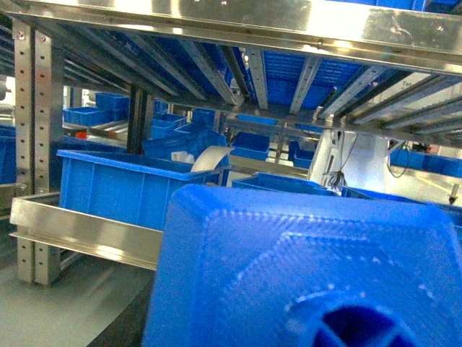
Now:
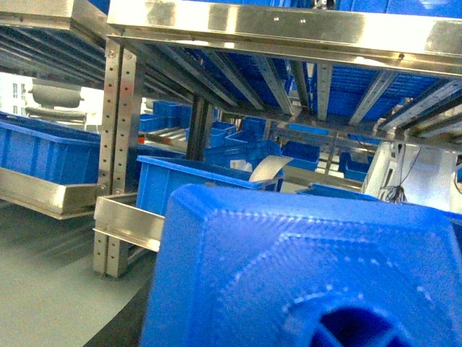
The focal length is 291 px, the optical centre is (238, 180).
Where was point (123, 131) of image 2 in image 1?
[42, 124]
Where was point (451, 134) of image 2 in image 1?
[381, 121]
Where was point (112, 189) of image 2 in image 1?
[35, 188]
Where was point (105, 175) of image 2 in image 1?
[25, 173]
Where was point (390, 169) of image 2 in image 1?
[332, 156]
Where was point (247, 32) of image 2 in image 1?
[166, 13]
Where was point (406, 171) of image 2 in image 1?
[345, 157]
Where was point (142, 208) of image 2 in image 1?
[68, 208]
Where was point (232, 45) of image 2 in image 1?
[153, 28]
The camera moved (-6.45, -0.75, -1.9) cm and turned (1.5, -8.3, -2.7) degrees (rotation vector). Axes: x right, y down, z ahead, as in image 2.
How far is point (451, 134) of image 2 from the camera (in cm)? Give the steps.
Same point in image 1: (381, 121)
Lens distortion: small
Without the rotation = (381, 121) rotated by (-1.5, 8.3, 2.7) degrees = (440, 132)
Parallax in x = 440 - 451 = -11 px
Pixels from centre = 440 - 238 = 202 px
Depth = (focal length × move right - pixels from centre × move ahead) / parallax = (291 × (-6.45) - 202 × (-1.9)) / (-11) = (-1876.95 - (-383.8)) / (-11) = -1493.15 / (-11) = 135.7 cm
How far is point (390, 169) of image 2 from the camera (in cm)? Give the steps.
Same point in image 1: (332, 156)
Lens distortion: small
Without the rotation = (332, 156) rotated by (-1.5, 8.3, 2.7) degrees = (382, 168)
Parallax in x = 382 - 390 = -8 px, too small to triangulate
Depth by eye ≈ 180.0 cm
